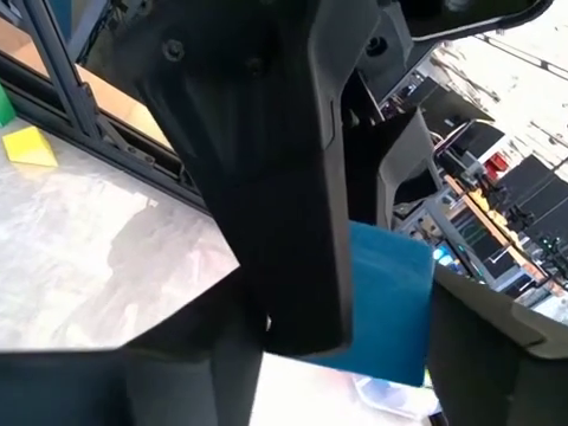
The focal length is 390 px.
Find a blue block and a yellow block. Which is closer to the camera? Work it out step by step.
Blue block: pixel (393, 259), depth ≈ 8.3 cm
Yellow block: pixel (27, 146), depth ≈ 34.6 cm
Comparison: 8.3 < 34.6
Answer: blue block
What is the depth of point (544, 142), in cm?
389.5
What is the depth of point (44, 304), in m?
0.269
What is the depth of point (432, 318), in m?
0.087
